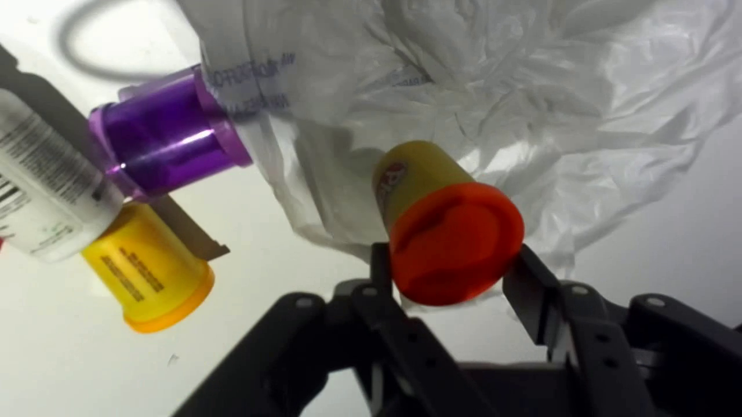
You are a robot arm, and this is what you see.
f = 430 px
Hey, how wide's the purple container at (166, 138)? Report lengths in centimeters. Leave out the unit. 5.6
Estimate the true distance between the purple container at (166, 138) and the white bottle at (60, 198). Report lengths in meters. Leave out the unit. 0.049
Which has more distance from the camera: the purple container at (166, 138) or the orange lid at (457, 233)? purple container
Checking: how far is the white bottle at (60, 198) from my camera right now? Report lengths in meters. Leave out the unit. 0.175
